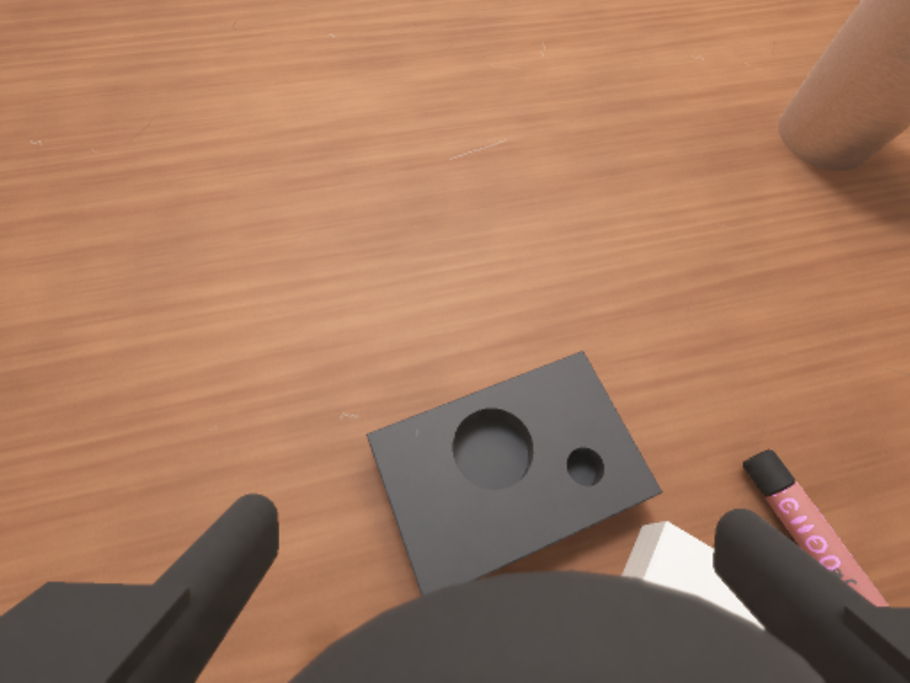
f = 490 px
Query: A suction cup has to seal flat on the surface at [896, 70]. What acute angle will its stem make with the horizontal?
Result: ~1 degree.
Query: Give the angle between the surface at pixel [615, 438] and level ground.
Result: ~0 degrees.
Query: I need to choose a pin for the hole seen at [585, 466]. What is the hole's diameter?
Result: ~0.012 meters.
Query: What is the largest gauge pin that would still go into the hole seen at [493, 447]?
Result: ~0.026 meters.
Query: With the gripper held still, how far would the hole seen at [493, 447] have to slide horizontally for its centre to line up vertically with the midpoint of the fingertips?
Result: ~0.029 meters.
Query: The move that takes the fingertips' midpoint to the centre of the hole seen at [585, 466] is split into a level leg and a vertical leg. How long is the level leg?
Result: ~0.041 meters.
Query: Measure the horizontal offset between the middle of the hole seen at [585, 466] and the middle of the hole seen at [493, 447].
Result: ~0.030 meters.
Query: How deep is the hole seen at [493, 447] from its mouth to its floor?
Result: ~0.010 meters.
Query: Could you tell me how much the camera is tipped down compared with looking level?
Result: ~65 degrees.
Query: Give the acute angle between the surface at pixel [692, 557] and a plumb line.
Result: ~90 degrees.
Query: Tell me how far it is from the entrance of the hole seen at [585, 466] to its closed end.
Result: ~0.010 meters.
